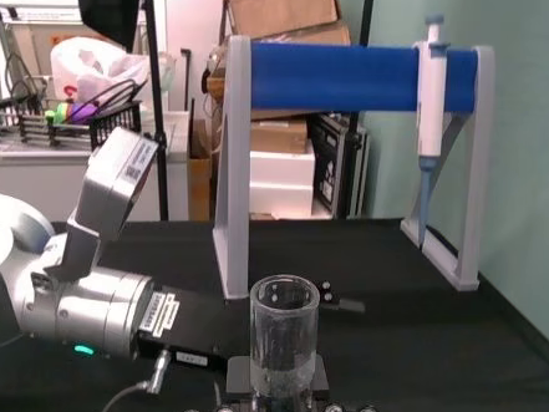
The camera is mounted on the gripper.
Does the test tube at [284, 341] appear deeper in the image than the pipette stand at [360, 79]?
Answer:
No
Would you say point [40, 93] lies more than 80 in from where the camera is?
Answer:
No
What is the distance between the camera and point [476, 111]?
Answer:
About 22 in
